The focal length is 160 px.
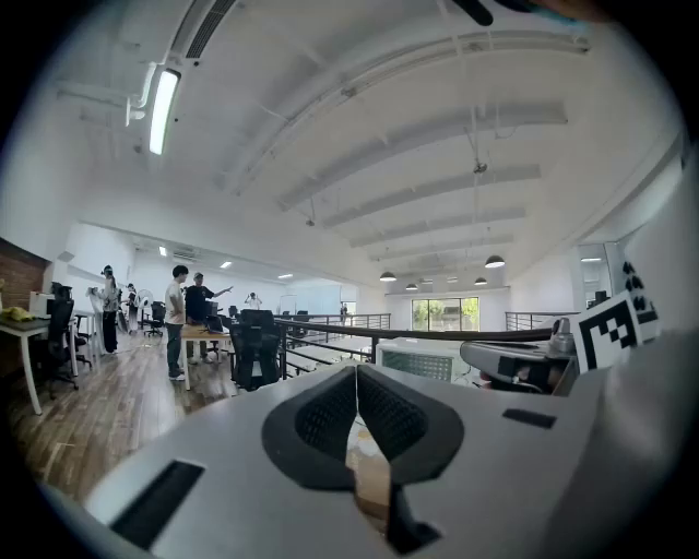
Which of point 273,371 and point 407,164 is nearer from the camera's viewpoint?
point 273,371

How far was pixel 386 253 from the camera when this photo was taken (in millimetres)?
6014

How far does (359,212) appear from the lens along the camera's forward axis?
3.970 meters

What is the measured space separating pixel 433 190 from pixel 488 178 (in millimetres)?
1178

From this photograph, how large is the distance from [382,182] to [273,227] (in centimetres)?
268.5

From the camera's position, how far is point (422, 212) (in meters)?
3.878

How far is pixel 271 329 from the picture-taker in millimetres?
1457

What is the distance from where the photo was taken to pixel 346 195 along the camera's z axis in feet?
11.375

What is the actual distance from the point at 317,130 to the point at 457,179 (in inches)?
108.27

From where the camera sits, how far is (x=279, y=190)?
3.056 metres

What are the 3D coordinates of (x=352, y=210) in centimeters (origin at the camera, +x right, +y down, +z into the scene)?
(0.9, -186.5, 405.3)

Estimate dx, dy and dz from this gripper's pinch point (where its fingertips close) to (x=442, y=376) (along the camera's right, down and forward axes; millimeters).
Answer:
(467, 437, 623)

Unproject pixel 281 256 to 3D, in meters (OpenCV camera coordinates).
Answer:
(-1.740, -0.652, 3.865)

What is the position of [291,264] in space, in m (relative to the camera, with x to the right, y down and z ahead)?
(-1.557, -0.453, 4.077)

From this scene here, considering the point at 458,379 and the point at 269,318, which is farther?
the point at 269,318

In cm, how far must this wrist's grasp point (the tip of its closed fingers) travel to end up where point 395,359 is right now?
82.5

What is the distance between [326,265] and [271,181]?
9.067ft

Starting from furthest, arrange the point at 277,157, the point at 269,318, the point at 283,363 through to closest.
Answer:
1. the point at 277,157
2. the point at 283,363
3. the point at 269,318

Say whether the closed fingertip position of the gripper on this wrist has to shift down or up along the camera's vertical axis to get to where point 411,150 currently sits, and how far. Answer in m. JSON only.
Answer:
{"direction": "up", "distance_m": 2.042}

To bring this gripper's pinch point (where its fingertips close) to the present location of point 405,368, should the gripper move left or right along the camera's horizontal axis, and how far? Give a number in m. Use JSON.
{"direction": "right", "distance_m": 0.298}

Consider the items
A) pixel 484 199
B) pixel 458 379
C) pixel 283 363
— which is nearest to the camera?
pixel 458 379

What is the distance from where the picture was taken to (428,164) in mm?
2437

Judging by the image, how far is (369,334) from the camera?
1.400 meters

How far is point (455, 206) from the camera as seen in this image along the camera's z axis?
135.87 inches

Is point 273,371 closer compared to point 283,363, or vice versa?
point 273,371

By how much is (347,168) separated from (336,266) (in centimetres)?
316.1

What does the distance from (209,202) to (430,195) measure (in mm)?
4554
